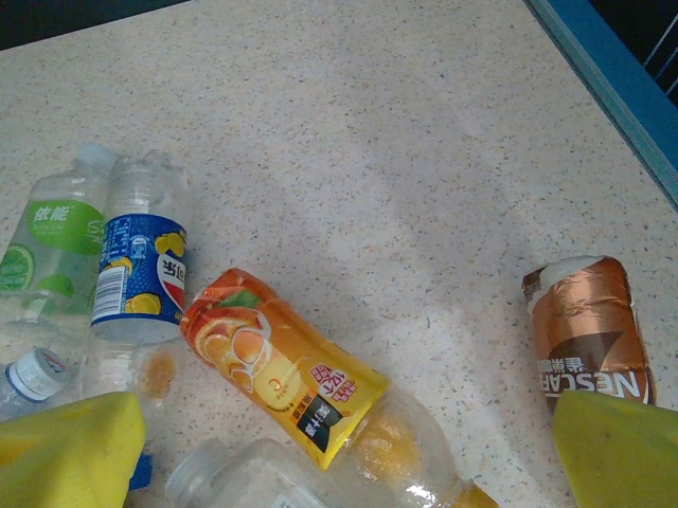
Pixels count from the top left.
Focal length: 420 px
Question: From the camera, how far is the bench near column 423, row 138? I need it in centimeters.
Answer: It's about 36.0cm away.

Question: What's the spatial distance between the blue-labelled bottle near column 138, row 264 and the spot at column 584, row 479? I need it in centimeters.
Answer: Best guess: 26.7cm.

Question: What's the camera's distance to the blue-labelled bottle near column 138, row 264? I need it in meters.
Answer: 0.273m from the camera.

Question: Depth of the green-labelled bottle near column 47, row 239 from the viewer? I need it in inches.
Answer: Somewhere near 11.4in.

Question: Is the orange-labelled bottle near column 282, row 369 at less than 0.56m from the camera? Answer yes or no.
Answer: Yes.

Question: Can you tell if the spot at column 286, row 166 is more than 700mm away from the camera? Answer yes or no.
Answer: No.

